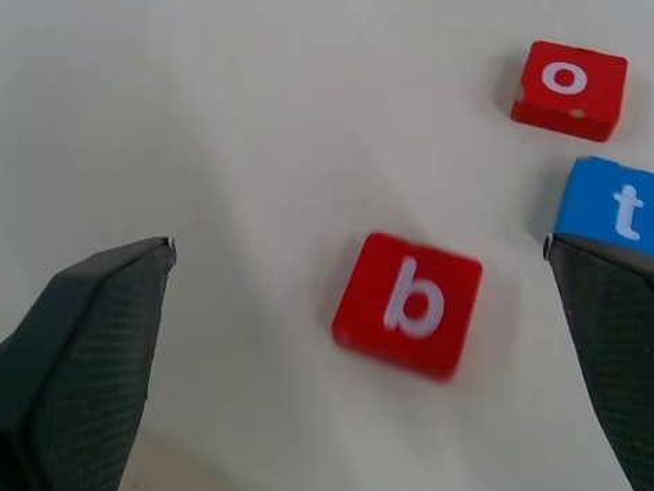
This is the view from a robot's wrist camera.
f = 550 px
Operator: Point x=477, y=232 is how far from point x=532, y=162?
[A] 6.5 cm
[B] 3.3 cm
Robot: B
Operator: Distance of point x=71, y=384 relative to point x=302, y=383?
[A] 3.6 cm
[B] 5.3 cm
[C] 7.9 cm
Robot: C
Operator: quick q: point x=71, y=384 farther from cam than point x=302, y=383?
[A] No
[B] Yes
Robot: A
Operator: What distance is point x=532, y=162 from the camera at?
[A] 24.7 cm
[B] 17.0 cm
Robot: B
